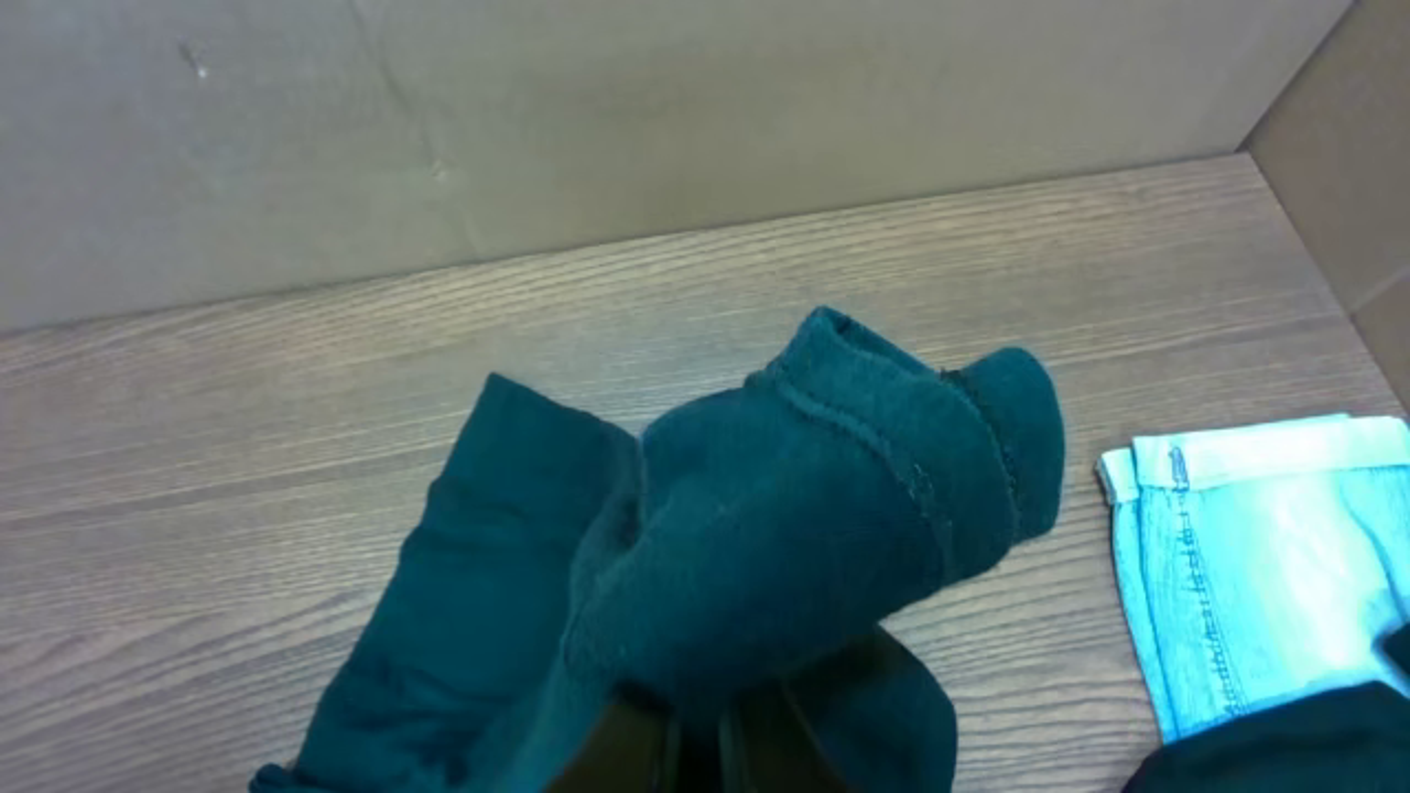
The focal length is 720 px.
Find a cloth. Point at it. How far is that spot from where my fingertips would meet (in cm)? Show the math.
Where the fingertips would meet: pixel (696, 656), depth: about 9.5 cm
Cloth: pixel (1261, 529), depth: about 47.2 cm
Ahead = object depth - fingertip depth = 47.2 - 9.5 = 37.7 cm
Right of the fingertips: about 37.6 cm
Down from the fingertips: about 5.6 cm
Distance = sqrt(ahead^2 + right^2 + down^2) = sqrt(37.7^2 + 37.6^2 + 5.6^2) = 53.5 cm
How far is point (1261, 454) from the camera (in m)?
0.489
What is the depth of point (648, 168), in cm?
53.1
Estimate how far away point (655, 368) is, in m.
0.548
